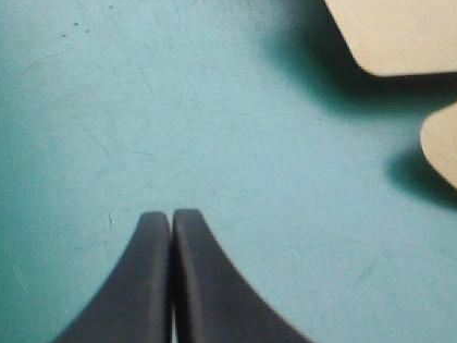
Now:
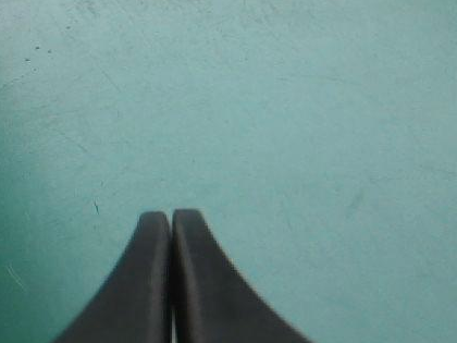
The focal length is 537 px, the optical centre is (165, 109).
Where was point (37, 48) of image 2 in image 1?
[76, 24]
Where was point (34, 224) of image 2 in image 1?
[45, 225]
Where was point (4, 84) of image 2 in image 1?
[36, 59]
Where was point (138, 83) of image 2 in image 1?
[173, 89]
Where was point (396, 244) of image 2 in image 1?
[395, 326]
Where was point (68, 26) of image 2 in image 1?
[110, 5]
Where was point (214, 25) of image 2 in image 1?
[262, 40]
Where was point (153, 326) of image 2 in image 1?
on the gripper
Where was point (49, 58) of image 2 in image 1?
[86, 39]
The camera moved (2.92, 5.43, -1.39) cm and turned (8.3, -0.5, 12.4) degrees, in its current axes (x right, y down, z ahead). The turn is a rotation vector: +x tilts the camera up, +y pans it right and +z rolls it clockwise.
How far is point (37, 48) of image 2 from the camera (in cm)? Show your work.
Same point in image 1: (76, 24)
Lens distortion: small
Without the rotation = (76, 24) rotated by (-8.3, 0.5, -12.4) degrees = (74, 122)
Shift in y = 122 - 48 = 74 px
Pixels from centre = 122 - 109 = 13 px
Depth = (focal length × move down - pixels from centre × move ahead) / shift = (537 × 5.43 - 13 × (-1.39)) / 74 = (2915.91 - (-18.07)) / 74 = 2933.98 / 74 = 39.6 cm
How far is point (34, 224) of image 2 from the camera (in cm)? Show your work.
Same point in image 1: (45, 225)
Lens distortion: small
Without the rotation = (45, 225) rotated by (-8.3, 0.5, -12.4) degrees = (82, 333)
Shift in y = 333 - 224 = 109 px
Pixels from centre = 333 - 109 = 224 px
Depth = (focal length × move down - pixels from centre × move ahead) / shift = (537 × 5.43 - 224 × (-1.39)) / 109 = (2915.91 - (-311.36)) / 109 = 3227.27 / 109 = 29.6 cm
